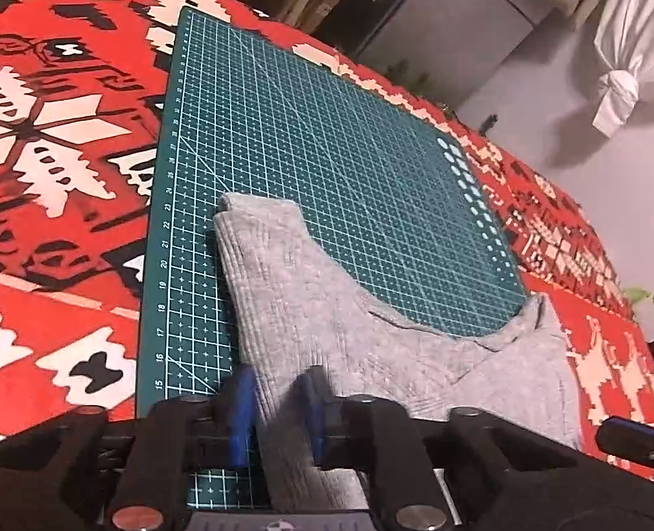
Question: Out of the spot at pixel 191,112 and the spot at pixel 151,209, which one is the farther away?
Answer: spot at pixel 191,112

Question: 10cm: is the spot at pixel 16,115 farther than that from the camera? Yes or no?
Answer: yes

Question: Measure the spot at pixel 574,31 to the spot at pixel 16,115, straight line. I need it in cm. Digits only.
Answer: 193.9

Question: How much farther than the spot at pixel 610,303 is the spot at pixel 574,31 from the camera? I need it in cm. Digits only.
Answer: 99.8

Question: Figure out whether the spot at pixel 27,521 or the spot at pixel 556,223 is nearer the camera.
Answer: spot at pixel 27,521

